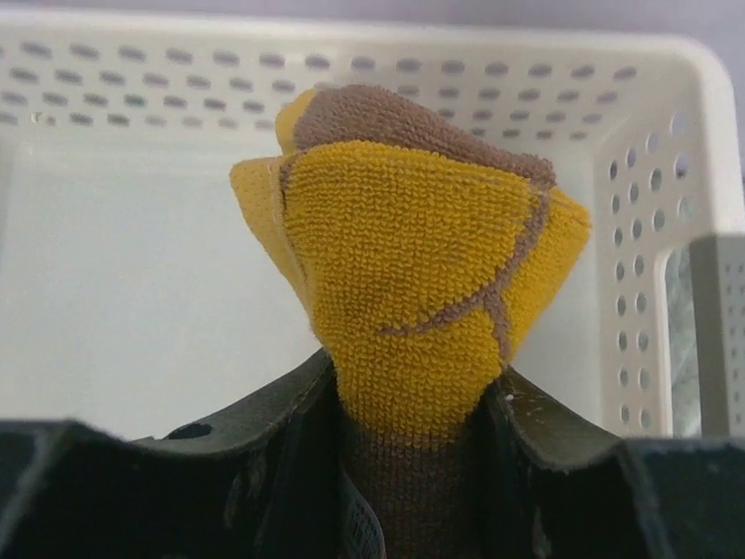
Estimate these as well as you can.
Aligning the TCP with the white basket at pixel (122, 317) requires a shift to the left.
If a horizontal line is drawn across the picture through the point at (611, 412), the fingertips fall above it.
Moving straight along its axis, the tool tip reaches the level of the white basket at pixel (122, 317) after 4.1 centimetres.
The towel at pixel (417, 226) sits 6.4 centimetres from the gripper's fingertips.
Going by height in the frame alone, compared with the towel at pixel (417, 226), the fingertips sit lower.
